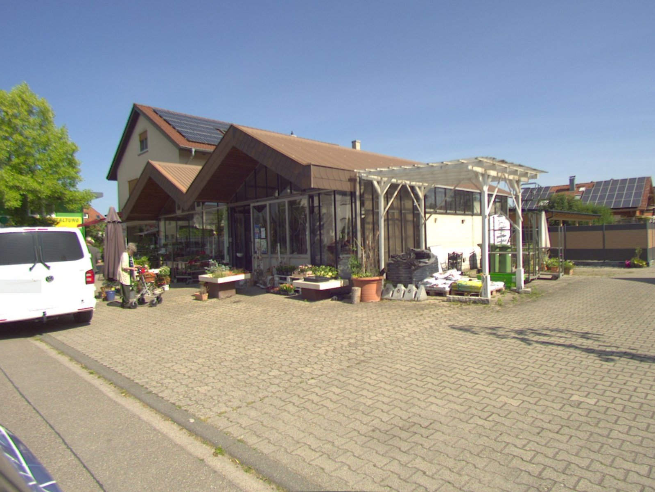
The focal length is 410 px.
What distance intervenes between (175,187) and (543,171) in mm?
11348

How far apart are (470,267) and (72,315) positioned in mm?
11685

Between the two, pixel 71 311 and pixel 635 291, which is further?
pixel 635 291

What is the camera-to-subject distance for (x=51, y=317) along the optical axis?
7494 millimetres

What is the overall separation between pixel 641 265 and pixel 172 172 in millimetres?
21544

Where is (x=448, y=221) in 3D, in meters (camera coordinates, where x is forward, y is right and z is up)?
(13.21, 3.94, 0.78)

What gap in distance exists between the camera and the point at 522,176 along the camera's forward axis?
954cm

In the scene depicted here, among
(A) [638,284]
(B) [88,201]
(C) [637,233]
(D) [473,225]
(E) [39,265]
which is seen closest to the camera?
(E) [39,265]

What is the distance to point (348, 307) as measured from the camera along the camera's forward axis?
888 centimetres

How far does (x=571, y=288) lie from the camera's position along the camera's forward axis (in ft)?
33.2

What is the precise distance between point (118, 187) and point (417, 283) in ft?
83.3

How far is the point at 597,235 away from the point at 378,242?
1584cm

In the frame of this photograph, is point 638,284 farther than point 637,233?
No

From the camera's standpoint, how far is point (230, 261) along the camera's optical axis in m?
14.7

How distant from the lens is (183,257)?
17736mm

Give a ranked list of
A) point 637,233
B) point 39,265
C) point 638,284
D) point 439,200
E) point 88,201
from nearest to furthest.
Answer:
1. point 39,265
2. point 638,284
3. point 439,200
4. point 637,233
5. point 88,201

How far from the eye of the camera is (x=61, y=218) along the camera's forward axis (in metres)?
35.7

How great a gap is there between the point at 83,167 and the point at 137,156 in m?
7.12

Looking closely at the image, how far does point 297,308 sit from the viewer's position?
9156mm

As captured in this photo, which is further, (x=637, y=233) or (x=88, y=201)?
(x=88, y=201)

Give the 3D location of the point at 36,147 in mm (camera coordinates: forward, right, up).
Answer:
(27371, -19108, 6269)

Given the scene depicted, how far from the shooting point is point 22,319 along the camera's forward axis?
721 centimetres

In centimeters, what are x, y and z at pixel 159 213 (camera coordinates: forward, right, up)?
(1893, -767, 145)
